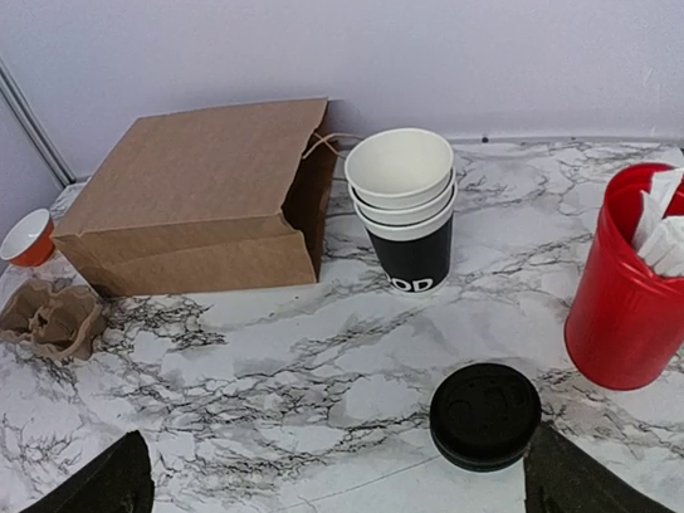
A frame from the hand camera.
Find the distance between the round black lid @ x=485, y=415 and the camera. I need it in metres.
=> Maybe 0.296 m.
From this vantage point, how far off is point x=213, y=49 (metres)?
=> It's about 0.550 m away.
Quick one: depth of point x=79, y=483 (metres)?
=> Close to 0.067 m.
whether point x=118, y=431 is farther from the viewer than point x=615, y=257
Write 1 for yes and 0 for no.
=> 1
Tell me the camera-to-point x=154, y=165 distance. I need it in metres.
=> Estimated at 0.494 m.
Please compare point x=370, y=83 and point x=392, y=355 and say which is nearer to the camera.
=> Closer: point x=392, y=355
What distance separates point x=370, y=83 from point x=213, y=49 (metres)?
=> My estimate is 0.230 m.
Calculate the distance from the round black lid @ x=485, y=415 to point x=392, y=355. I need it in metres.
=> They're about 0.109 m apart.
